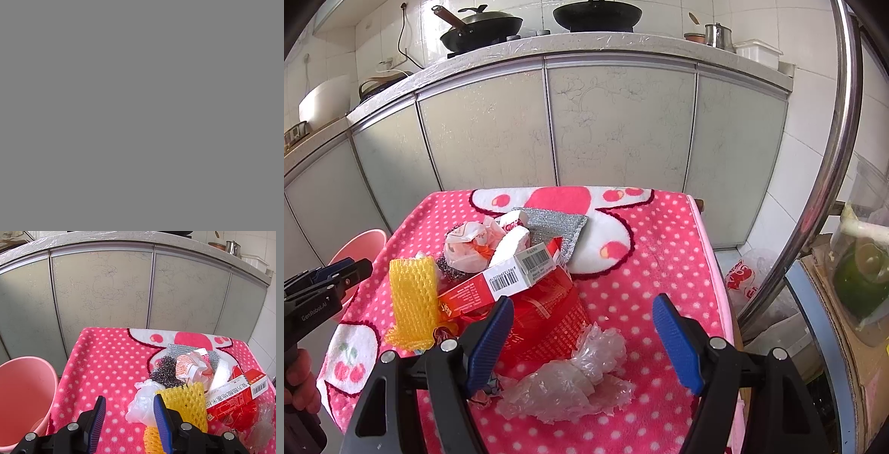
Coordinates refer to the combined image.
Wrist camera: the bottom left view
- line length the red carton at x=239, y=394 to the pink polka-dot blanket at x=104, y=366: 8.9 inches
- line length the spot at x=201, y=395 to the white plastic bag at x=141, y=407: 2.8 inches
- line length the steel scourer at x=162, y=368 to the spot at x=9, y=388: 14.3 inches
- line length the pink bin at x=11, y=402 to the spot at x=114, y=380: 11.6 inches
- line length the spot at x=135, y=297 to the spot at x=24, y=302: 18.7 inches
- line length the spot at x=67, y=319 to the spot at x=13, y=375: 14.1 inches
